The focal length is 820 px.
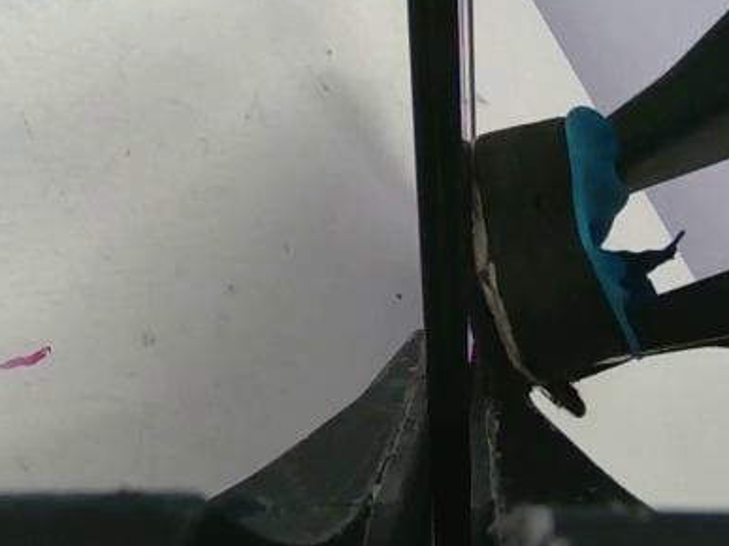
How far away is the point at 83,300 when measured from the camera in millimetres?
280

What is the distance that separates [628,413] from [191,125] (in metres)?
0.287

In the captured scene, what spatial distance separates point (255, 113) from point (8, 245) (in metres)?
0.140

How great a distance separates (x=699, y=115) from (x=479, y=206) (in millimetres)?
38

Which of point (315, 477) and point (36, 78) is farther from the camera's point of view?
point (36, 78)

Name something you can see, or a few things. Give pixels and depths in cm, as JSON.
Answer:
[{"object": "blue eraser", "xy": [594, 202], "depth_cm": 11.4}, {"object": "whiteboard", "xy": [437, 80], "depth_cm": 9.3}]

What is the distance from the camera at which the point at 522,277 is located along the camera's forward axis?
0.110 metres

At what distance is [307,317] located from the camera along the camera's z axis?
1.113 ft

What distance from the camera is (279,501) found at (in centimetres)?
7.9

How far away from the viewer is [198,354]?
0.975ft

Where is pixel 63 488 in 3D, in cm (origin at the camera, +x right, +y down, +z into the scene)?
(-8.4, 6.1, 24.6)

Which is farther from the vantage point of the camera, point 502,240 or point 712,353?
point 712,353

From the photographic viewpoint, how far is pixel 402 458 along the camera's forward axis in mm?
91

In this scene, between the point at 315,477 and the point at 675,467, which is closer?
the point at 315,477

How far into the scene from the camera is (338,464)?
0.292ft

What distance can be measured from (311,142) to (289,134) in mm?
14

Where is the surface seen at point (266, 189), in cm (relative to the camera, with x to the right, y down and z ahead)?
(-4.1, -3.6, 36.2)

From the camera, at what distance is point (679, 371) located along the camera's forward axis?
53.2 centimetres
